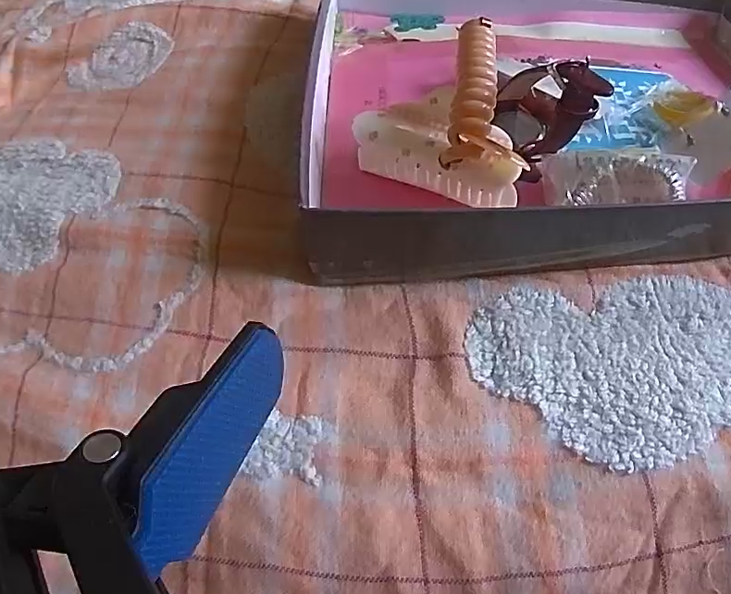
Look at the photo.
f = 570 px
<question>whether the shallow dark box at column 586, row 233 is farther from the viewer than the surface at column 625, row 538
Reply YES or NO.</question>
<answer>YES</answer>
<question>In this image, which is closer: the brown clip at column 558, row 108 or the surface at column 608, row 44?</question>
<answer>the brown clip at column 558, row 108</answer>
<question>Need depth of the orange spiral hair clip at column 472, row 85 from the camera.</question>
<answer>21.2 centimeters</answer>
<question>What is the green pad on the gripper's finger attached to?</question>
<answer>The pad is blue, not green, and it is attached to a black finger.</answer>
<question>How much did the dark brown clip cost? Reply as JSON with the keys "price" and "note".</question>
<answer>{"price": null, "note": "The photo doesn't show what the clip cost."}</answer>
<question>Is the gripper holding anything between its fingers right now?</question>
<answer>No, nothing can be seen in the gripper's grasp.</answer>
<question>How far from the camera would you say the surface at column 385, row 290 is?</question>
<answer>22.3 centimeters</answer>
